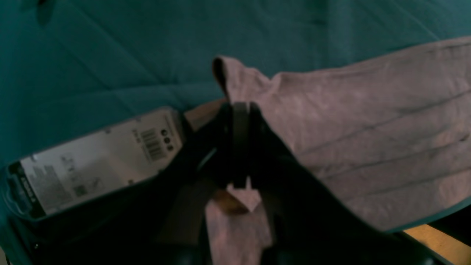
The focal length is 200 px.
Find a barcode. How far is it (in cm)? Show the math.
Position in the image: (151, 140)
Edge pixels: (147, 130), (158, 159)
Span in pixels = √((158 - 147)² + (159 - 130)²) = 31 px
Physical span ≈ 2.4 cm
Depth = focal length × physical span / span in pixels = 200 × 2.4 / 31 = 15.5 cm
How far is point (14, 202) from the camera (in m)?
0.151
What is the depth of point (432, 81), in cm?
18.1
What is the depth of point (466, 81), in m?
0.184
